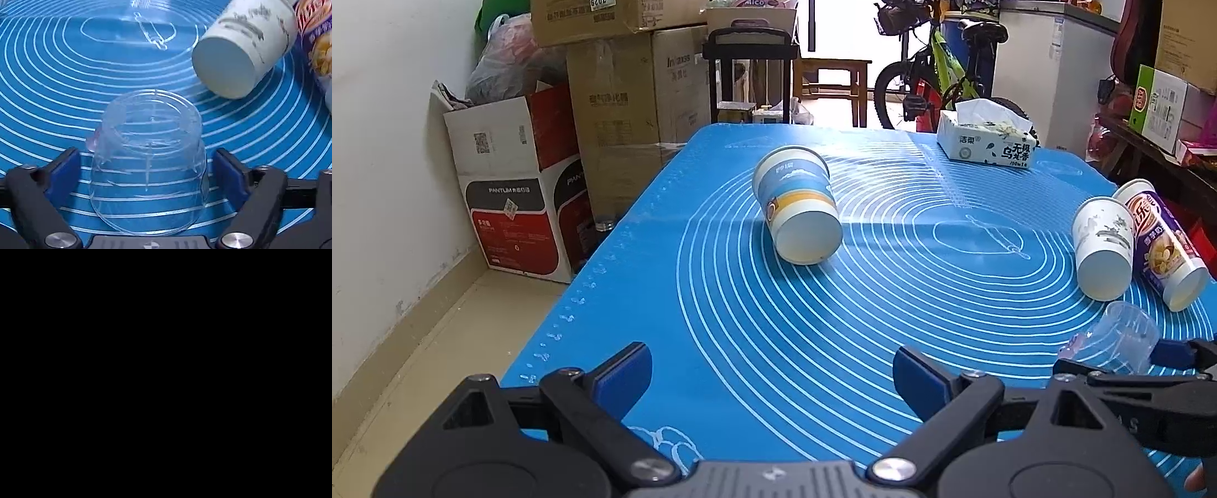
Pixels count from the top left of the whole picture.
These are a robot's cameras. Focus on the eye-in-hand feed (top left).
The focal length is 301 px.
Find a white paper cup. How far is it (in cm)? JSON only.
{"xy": [245, 42], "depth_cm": 17.8}
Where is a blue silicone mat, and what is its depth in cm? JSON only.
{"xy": [56, 92], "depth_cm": 20.3}
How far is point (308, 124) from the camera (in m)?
0.19
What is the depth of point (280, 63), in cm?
25.0
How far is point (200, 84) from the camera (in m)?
0.22
